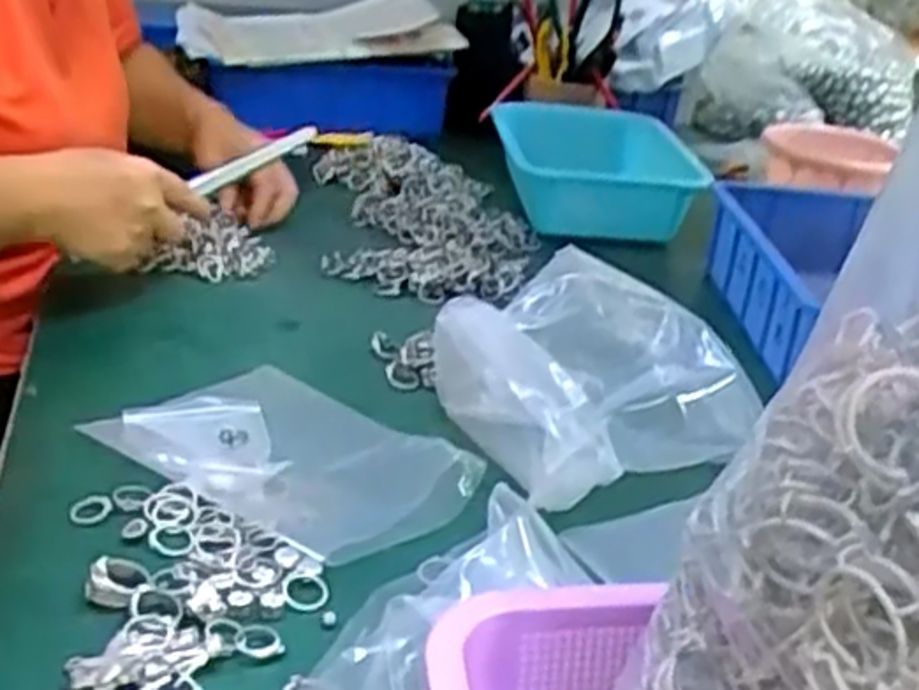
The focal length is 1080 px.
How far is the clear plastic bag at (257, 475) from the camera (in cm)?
62.1
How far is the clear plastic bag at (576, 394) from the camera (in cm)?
66.3
